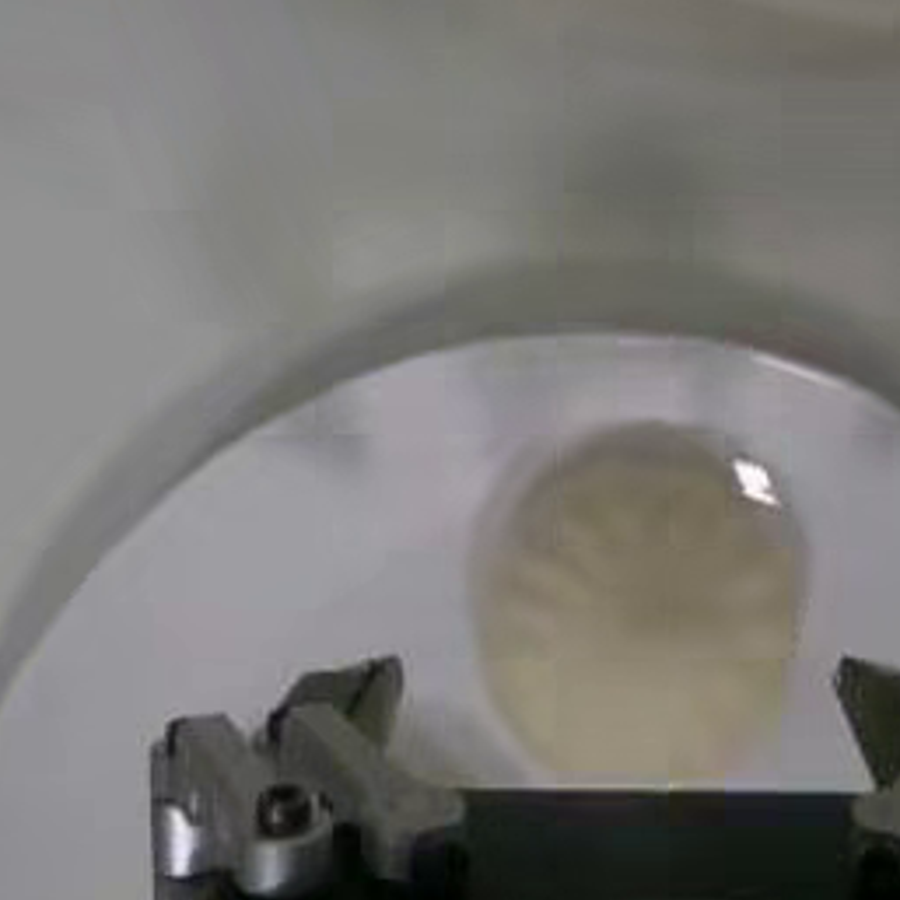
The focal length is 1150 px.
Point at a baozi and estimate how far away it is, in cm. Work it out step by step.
Location: (646, 604)
Endpoints: (474, 602), (803, 602)
Size in the image = 803 - 474 = 329 px
Real size: about 8.3 cm
Distance = focal length * real size / size in the image = 1150 * 8.3 / 329 = 29.0 cm
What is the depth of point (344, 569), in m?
0.276
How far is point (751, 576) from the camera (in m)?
0.287
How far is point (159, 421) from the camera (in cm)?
28.6
